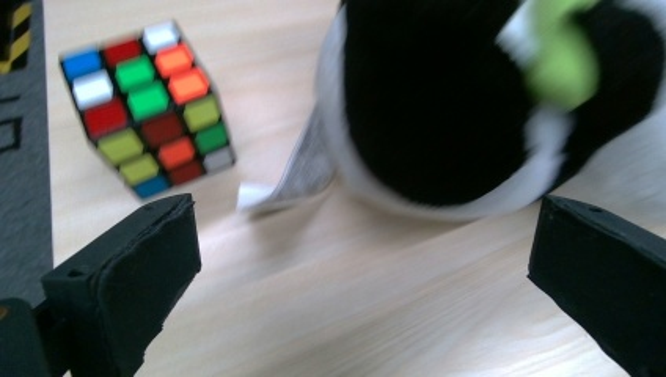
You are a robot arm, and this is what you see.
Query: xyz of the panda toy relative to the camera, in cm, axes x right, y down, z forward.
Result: (5.0, -2.1, 11.2)
